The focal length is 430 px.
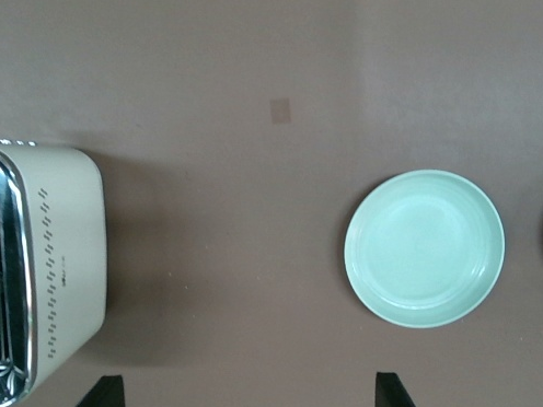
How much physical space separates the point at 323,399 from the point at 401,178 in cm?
31.3

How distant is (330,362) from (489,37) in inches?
17.91

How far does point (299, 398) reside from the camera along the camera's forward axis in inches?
22.17

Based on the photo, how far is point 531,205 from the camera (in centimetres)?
53.0

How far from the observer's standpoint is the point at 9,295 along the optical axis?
36.9 centimetres

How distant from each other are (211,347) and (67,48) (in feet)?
1.37

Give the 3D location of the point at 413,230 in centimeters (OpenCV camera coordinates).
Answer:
(17.9, 3.4, 53.0)

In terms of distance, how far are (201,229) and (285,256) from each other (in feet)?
0.37

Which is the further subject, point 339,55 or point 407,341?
point 407,341

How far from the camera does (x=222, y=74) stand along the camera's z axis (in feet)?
1.72

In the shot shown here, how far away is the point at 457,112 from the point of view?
52.1cm

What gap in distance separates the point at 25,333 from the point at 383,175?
0.42m

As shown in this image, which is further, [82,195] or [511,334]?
[511,334]

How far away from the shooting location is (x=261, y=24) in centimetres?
51.6

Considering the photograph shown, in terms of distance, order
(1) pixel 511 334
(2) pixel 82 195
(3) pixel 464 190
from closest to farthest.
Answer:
1. (2) pixel 82 195
2. (3) pixel 464 190
3. (1) pixel 511 334

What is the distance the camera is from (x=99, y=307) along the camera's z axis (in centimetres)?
51.4

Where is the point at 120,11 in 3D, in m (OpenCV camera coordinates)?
(-0.180, -0.229, 0.519)

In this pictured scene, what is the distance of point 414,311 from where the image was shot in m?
0.54

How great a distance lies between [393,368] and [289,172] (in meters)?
0.30

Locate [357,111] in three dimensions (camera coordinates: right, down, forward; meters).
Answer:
(0.106, -0.113, 0.524)

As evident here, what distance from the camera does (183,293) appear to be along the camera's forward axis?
1.811 feet

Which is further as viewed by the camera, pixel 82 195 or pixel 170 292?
pixel 170 292

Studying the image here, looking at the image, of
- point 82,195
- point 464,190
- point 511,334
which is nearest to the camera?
point 82,195
